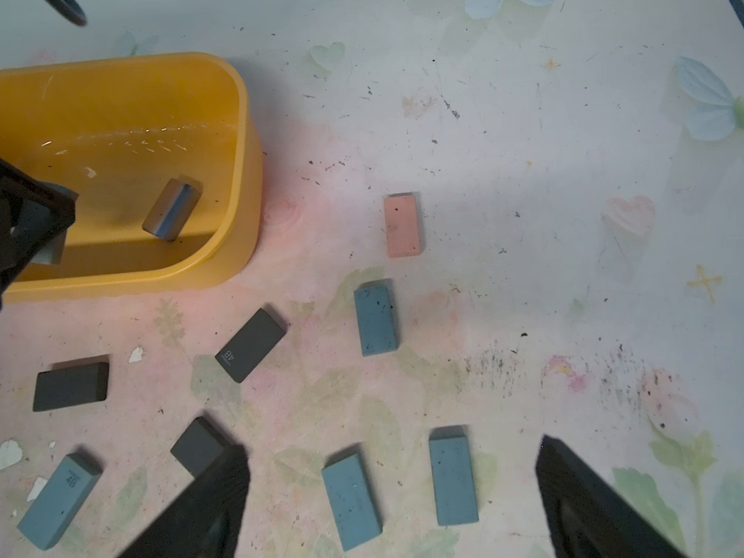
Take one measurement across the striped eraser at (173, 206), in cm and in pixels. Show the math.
Actual span ≈ 4.9 cm
Opposite edges: (156, 236), (190, 179)
Span in pixels = √((190 - 156)² + (236 - 179)²) = 66 px
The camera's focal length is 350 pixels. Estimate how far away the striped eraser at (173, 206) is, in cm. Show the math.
Distance = focal length · actual span / span in pixels = 350 · 4.9 / 66 = 26.0 cm
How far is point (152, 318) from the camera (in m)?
0.270
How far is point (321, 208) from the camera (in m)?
0.293
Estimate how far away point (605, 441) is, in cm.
23.1
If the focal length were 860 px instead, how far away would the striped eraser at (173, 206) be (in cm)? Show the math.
Distance = focal length · actual span / span in pixels = 860 · 4.9 / 66 = 63.8 cm
